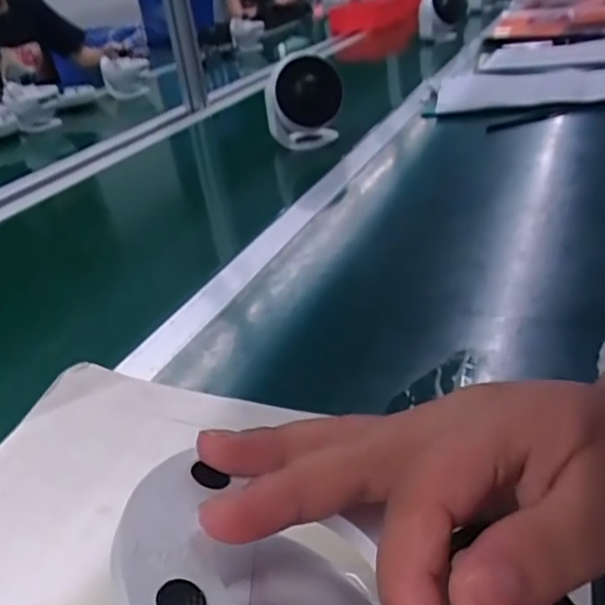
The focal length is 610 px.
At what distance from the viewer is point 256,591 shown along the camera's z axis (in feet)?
0.50

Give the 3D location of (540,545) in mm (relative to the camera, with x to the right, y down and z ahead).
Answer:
(54, 55, 139)

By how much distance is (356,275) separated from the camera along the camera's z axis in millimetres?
558

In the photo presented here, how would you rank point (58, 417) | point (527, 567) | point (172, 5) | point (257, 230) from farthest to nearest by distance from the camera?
point (257, 230)
point (172, 5)
point (58, 417)
point (527, 567)

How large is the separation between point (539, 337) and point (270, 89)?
0.61 m

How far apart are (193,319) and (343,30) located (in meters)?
1.67

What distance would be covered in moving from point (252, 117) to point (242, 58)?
31.15 inches

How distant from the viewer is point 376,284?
0.54 metres

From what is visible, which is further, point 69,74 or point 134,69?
point 69,74

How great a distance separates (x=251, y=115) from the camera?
128.7cm

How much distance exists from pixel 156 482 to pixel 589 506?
0.11 m

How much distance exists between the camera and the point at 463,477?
0.481 feet

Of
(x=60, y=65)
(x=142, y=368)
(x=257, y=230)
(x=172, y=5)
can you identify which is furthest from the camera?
(x=60, y=65)

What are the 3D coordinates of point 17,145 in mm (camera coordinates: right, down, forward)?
(-614, -338, 1306)

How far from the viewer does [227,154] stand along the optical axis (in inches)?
53.22

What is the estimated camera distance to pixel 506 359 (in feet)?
1.40

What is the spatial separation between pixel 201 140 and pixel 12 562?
44.28 inches

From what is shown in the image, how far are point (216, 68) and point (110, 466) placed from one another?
1868mm

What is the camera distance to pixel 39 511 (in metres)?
0.34

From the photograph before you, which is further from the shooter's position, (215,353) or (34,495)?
(215,353)

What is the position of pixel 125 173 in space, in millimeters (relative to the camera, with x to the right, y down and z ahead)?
(-474, -345, 1629)

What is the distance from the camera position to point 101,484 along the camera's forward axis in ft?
1.16

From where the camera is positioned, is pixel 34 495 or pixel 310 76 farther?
pixel 310 76
